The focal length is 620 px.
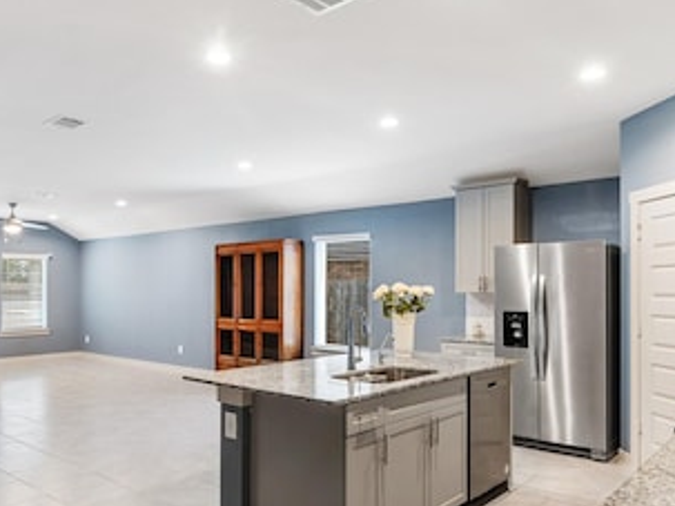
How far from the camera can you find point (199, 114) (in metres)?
4.73

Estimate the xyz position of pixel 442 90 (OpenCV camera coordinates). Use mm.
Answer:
(651, -1031, 4258)

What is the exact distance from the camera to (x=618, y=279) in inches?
208

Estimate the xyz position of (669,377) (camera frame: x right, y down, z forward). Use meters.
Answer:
(2.24, 0.88, 4.41)

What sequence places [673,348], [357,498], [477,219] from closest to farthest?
1. [357,498]
2. [673,348]
3. [477,219]

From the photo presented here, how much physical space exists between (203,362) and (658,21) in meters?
7.76

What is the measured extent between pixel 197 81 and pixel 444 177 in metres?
3.42

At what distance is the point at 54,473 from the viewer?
4201mm

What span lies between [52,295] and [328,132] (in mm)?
8104

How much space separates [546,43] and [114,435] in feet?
15.2

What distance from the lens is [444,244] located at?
24.2 ft

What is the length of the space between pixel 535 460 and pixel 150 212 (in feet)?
22.4

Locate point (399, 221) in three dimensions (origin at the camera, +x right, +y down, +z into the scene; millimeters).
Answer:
(723, -348, 7797)

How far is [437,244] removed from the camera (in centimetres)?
744

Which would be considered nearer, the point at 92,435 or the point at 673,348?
the point at 673,348

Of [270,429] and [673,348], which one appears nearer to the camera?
[270,429]

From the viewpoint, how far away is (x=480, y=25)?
3282mm

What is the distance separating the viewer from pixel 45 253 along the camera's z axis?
11.2 meters

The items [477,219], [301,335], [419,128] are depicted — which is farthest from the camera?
[301,335]

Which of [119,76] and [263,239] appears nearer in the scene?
[119,76]

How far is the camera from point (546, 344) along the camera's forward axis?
531 centimetres

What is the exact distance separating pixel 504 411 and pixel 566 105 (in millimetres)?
2164

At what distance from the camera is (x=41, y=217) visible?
33.8 feet
